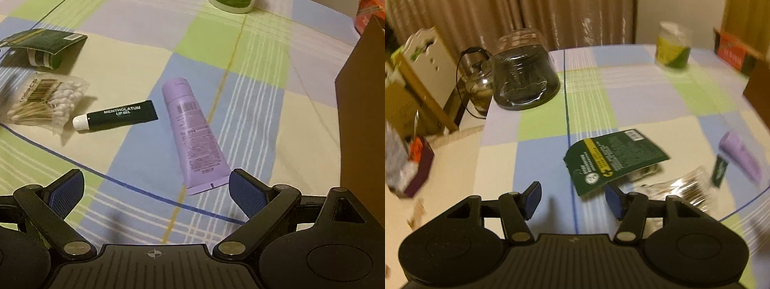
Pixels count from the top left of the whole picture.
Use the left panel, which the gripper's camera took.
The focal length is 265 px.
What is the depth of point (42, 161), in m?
0.233
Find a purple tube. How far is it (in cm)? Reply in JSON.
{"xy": [194, 136], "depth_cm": 23.5}
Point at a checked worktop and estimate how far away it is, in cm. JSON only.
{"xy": [120, 13], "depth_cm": 37.5}
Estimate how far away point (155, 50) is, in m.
0.325
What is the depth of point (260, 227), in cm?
6.5
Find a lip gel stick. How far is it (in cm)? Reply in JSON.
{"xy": [116, 114], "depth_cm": 25.6}
